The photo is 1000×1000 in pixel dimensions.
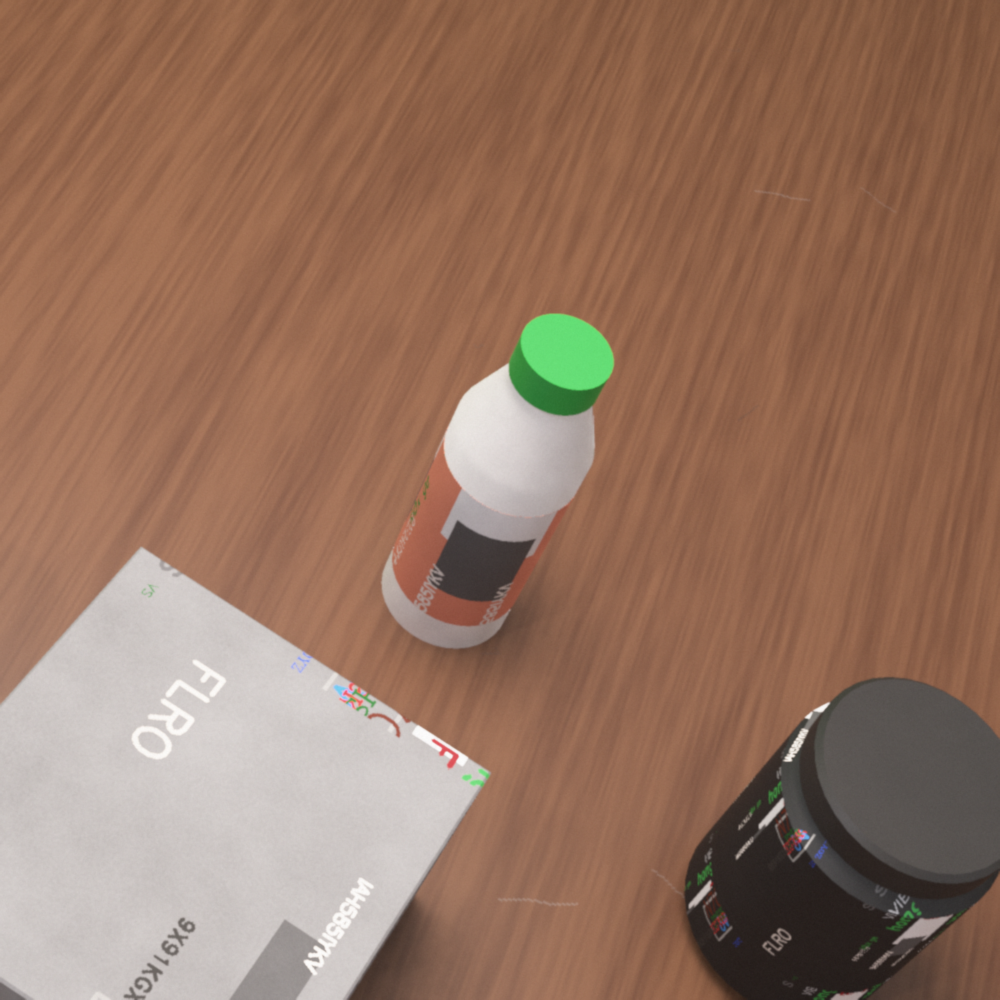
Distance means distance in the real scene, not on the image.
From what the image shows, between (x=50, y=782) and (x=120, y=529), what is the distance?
170 millimetres

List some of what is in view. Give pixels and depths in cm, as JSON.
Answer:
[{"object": "bottle", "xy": [499, 486], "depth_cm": 62.8}]

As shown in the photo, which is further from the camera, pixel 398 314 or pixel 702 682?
pixel 398 314

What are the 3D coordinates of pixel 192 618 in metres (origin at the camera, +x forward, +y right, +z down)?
(0.576, -0.089, 0.034)

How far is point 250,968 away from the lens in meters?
0.519

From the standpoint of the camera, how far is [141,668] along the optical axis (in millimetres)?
561

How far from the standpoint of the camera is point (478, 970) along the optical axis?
2.074 ft

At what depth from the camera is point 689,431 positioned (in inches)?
31.39

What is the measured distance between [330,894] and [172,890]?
4.3 centimetres

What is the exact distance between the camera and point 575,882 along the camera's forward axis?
66.1cm

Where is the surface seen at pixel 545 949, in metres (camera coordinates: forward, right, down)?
(0.644, 0.015, 0.146)

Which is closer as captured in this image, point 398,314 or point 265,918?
point 265,918

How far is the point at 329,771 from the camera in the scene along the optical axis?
1.837 feet

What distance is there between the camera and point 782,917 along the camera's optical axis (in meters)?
0.613

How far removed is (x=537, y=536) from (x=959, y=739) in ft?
0.489

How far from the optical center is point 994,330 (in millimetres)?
890

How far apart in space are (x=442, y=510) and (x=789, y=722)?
0.165 m

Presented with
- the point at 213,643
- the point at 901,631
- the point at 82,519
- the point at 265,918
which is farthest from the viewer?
the point at 901,631
